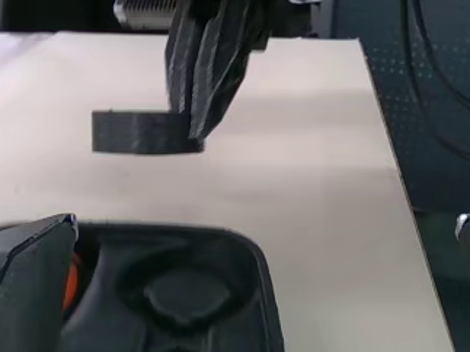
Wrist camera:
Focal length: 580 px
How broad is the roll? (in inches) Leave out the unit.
0.8

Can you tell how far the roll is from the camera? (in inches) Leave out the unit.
10.2

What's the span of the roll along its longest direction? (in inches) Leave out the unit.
1.8

